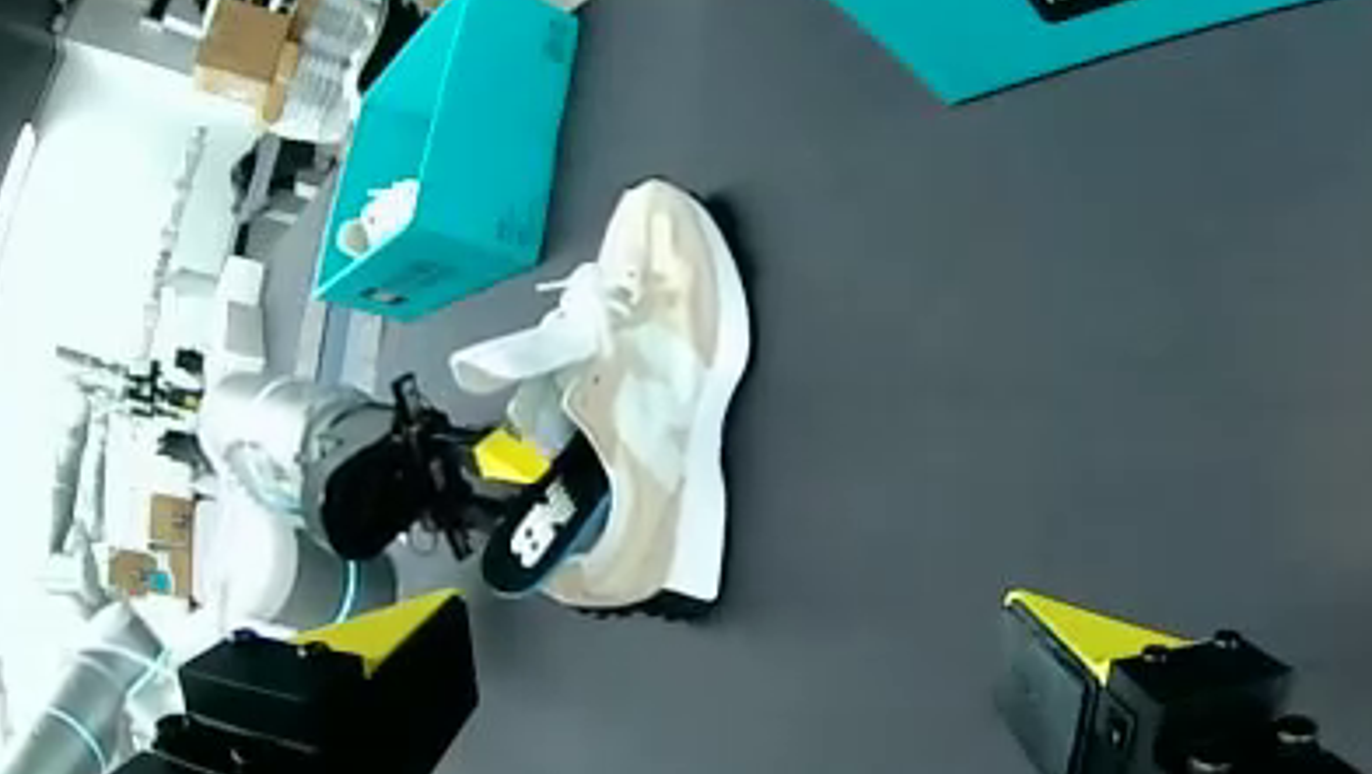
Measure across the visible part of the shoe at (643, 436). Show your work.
True span ≈ 22.3 cm
Opposite edges: (574, 269), (711, 600)
Span in pixels = √((711 − 574)² + (600 − 269)²) = 358 px
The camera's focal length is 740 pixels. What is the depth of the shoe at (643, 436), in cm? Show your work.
Distance from the camera = focal length × true span / span in pixels = 740 × 22.3 / 358 = 46.1 cm
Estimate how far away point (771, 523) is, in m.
0.428
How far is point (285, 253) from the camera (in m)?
1.907
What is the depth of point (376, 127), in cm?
91.9
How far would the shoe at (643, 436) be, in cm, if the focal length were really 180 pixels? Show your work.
Distance from the camera = focal length × true span / span in pixels = 180 × 22.3 / 358 = 11.2 cm
